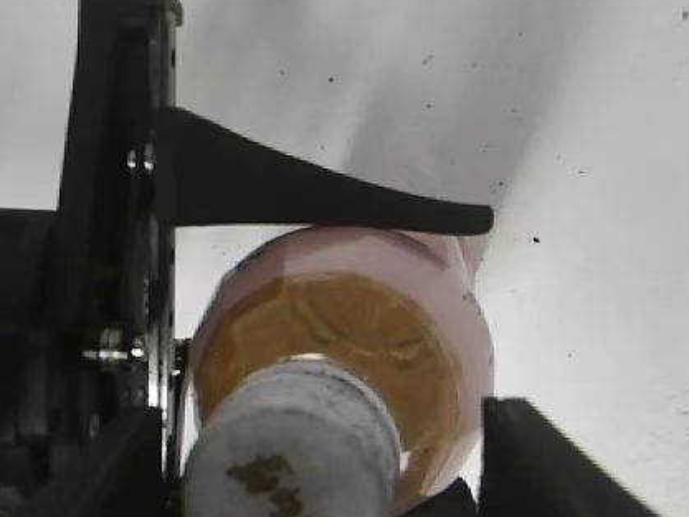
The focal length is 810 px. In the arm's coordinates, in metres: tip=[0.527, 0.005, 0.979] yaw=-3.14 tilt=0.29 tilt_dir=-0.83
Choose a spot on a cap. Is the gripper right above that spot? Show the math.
Cap: pixel (291, 498)
Where the gripper would land: (325, 462)
Gap right in the image ≈ -0.002 m
Gap up in the image ≈ 0.001 m
Image right, in the arm's axes = (cos(yaw), sin(yaw)) = (cos(-3.14), sin(-3.14)) = (-1.000, -0.002)
Image up, in the arm's axes = (-sin(yaw), cos(yaw)) = (0.002, -1.000)
Move = gap right · image right + gap up · image up = -0.002 · (-1.000, -0.002) + 0.001 · (0.002, -1.000) = (0.002, -0.001) m
New position = tip + move = (0.527, 0.005) + (0.002, -0.001) = (0.529, 0.004) m
Length of the move = √(0.002² + (-0.001)²) = 0.002 m
Lined up (within 0.02 m)? 0.002 < 0.02, so yes
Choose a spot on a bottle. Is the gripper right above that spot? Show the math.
Bottle: pixel (346, 332)
Where the gripper would land: (325, 462)
Gap right in the image ≈ -0.001 m
Gap up in the image ≈ 0.013 m
Image right, in the arm's axes = (cos(yaw), sin(yaw)) = (cos(-3.14), sin(-3.14)) = (-1.000, -0.002)
Image up, in the arm's axes = (-sin(yaw), cos(yaw)) = (0.002, -1.000)
Move = gap right · image right + gap up · image up = -0.001 · (-1.000, -0.002) + 0.013 · (0.002, -1.000) = (0.001, -0.013) m
New position = tip + move = (0.527, 0.005) + (0.001, -0.013) = (0.528, -0.008) m
Length of the move = √(0.001² + (-0.013)²) = 0.013 m
Lined up (within 0.02 m)? 0.013 < 0.02, so yes
